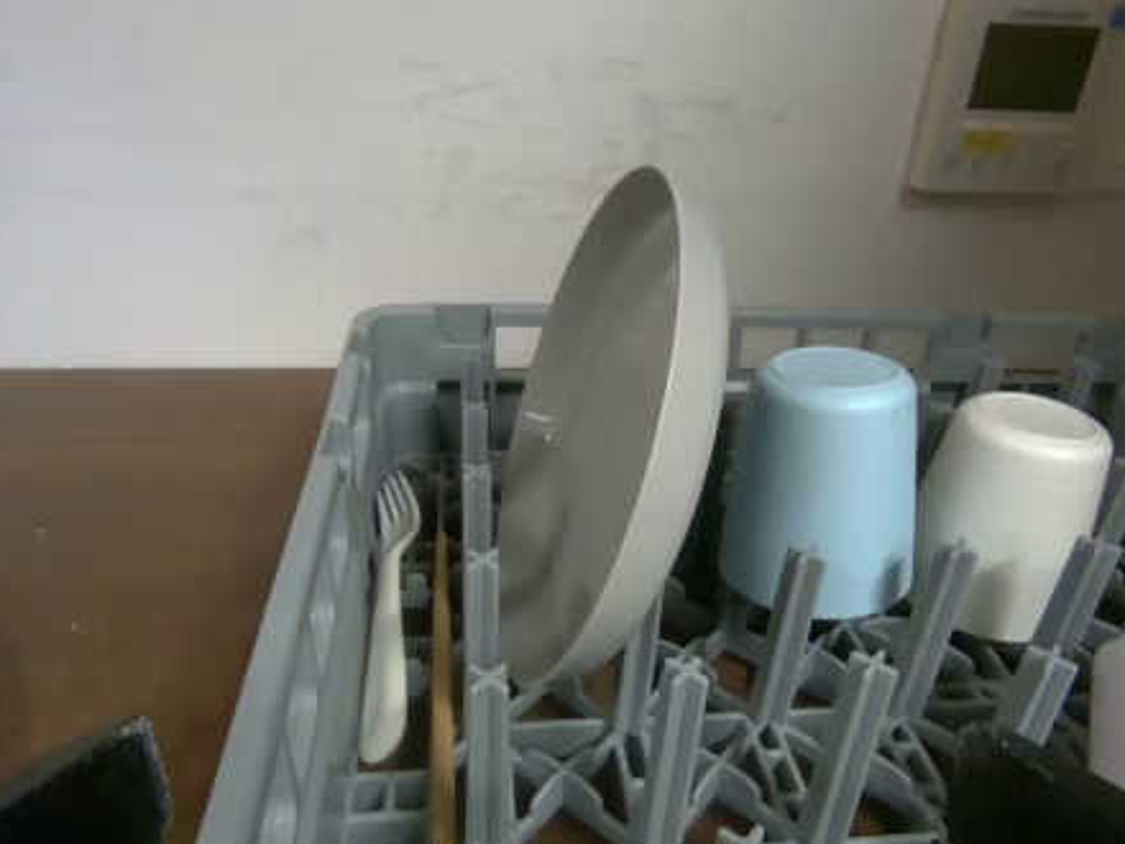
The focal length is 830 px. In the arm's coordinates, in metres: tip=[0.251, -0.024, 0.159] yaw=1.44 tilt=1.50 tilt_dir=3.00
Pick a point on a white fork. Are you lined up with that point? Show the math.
White fork: at (384, 719)
Where the gripper would land if lowered straight down: below the picture
Gap right in the picture ≈ -0.054 m
Gap up in the picture ≈ 0.140 m
Picture right, in the arm's axes = (cos(yaw), sin(yaw)) = (cos(1.44), sin(1.44)) = (0.130, 0.991)
Picture up, in the arm's axes = (-sin(yaw), cos(yaw)) = (-0.991, 0.130)
Move = gap right × picture right + gap up × picture up = -0.054 × (0.130, 0.991) + 0.140 × (-0.991, 0.130) = (-0.146, -0.035) m
New position = tip + move = (0.251, -0.024) + (-0.146, -0.035) = (0.105, -0.059) m
Length of the move = √((-0.146)² + (-0.035)²) = 0.150 m
Lined up (within 0.02 m)? 0.150 ≥ 0.02, so no
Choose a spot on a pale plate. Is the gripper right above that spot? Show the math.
Pale plate: at (627, 374)
Where the gripper would land if lowered straight down: below the picture
Gap right in the picture ≈ 0.028 m
Gap up in the picture ≈ 0.223 m
Picture right, in the arm's axes = (cos(yaw), sin(yaw)) = (cos(1.44), sin(1.44)) = (0.130, 0.991)
Picture up, in the arm's axes = (-sin(yaw), cos(yaw)) = (-0.991, 0.130)
Move = gap right × picture right + gap up × picture up = 0.028 × (0.130, 0.991) + 0.223 × (-0.991, 0.130) = (-0.217, 0.057) m
New position = tip + move = (0.251, -0.024) + (-0.217, 0.057) = (0.034, 0.033) m
Length of the move = √((-0.217)² + 0.057²) = 0.224 m
Lined up (within 0.02 m)? 0.224 ≥ 0.02, so no
